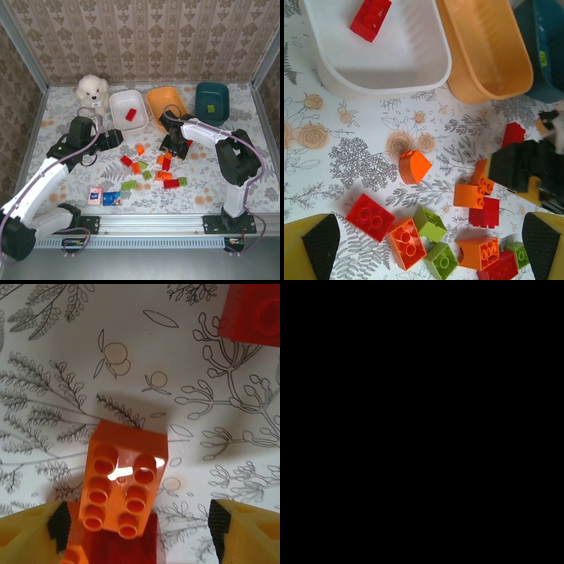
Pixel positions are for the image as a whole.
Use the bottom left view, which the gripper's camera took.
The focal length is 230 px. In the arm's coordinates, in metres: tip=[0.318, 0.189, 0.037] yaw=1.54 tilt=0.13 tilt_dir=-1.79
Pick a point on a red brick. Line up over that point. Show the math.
Red brick: pixel (118, 549)
Going straight down, the gripper lands at: (140, 506)
Offset right in the image: about -0.011 m
Offset up in the image: about -0.029 m
Image right, in the arm's axes = (cos(yaw), sin(yaw)) = (cos(1.54), sin(1.54)) = (0.031, 1.000)
Image up, in the arm's axes = (-sin(yaw), cos(yaw)) = (-1.000, 0.031)
Move = offset right * image right + offset up * image up = -0.011 * (0.031, 1.000) + (-0.029) * (-1.000, 0.031) = (0.029, -0.012) m
Goal = tip + move = (0.318, 0.189) + (0.029, -0.012) = (0.347, 0.177) m
Distance to move = sqrt(0.029^2 + (-0.012)^2) = 0.031 m
Lined up already (within 0.02 m)? 0.031 >= 0.02, so no
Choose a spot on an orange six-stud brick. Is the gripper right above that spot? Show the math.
Orange six-stud brick: pixel (123, 482)
Going straight down, the gripper lands at: (140, 506)
Offset right in the image: about -0.007 m
Offset up in the image: about 0.010 m
Image right, in the arm's axes = (cos(yaw), sin(yaw)) = (cos(1.54), sin(1.54)) = (0.031, 1.000)
Image up, in the arm's axes = (-sin(yaw), cos(yaw)) = (-1.000, 0.031)
Move = offset right * image right + offset up * image up = -0.007 * (0.031, 1.000) + 0.010 * (-1.000, 0.031) = (-0.010, -0.007) m
Goal = tip + move = (0.318, 0.189) + (-0.010, -0.007) = (0.308, 0.182) m
Distance to move = sqrt((-0.010)^2 + (-0.007)^2) = 0.012 m
Lined up (within 0.02 m)? 0.012 < 0.02, so yes
